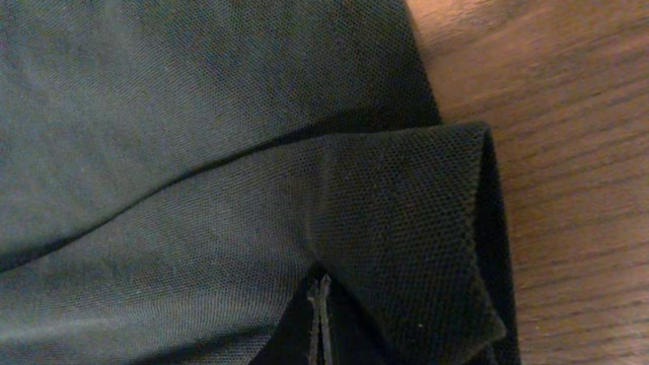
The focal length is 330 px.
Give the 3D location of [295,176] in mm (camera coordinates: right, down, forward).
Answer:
(-7, -1, 96)

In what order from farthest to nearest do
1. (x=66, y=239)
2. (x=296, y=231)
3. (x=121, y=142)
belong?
(x=66, y=239) → (x=121, y=142) → (x=296, y=231)

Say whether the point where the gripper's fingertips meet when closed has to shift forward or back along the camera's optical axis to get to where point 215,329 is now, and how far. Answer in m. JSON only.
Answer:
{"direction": "forward", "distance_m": 0.021}

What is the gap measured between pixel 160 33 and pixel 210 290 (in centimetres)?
9.0

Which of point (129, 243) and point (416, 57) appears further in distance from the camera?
point (129, 243)

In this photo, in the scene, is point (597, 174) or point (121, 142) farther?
point (121, 142)

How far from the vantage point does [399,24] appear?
0.275ft

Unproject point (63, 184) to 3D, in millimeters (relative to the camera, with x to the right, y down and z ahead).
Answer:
(-115, 1, 145)

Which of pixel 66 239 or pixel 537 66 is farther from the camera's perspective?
pixel 66 239

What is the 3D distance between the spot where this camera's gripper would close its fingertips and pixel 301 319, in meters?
0.029

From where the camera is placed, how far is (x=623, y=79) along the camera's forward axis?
68 mm

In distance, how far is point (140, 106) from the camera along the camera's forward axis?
0.395ft

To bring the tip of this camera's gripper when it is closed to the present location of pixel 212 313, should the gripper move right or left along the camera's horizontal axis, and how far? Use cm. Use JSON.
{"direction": "left", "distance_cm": 3.8}

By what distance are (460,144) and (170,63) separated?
0.097m

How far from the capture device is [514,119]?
0.077 m

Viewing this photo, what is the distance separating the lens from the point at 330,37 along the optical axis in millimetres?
90

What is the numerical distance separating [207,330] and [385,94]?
0.101m

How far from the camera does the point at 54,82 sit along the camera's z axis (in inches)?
5.42

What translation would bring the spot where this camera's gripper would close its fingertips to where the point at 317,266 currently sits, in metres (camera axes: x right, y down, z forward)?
(-0.001, -0.010, 0.000)

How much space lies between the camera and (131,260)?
13.0 centimetres

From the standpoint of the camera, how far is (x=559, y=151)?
0.242ft

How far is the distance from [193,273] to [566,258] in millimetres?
111

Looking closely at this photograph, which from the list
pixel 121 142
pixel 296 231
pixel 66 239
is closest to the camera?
pixel 296 231

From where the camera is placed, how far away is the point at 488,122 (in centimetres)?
7.9

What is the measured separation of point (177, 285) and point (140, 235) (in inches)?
1.02

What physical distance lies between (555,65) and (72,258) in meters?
0.189

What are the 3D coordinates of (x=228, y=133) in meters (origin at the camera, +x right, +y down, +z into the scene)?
(-0.030, -0.015, 0.107)
